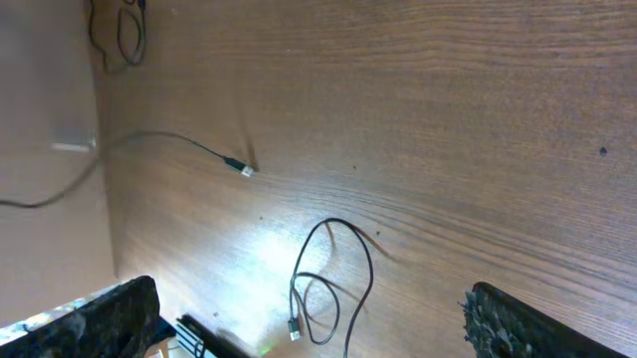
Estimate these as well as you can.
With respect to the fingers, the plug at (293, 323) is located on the left.
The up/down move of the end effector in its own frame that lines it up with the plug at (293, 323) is 30.8 cm down.
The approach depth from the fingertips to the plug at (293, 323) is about 25.9 cm.
